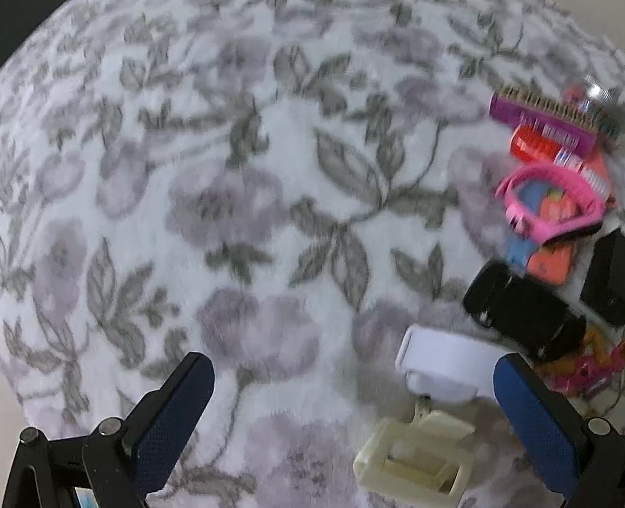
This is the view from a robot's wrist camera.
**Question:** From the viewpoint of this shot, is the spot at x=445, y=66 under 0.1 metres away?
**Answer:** Nope

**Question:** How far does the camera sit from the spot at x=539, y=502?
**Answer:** Around 0.127 metres

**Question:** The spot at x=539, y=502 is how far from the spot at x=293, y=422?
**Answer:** Around 0.167 metres

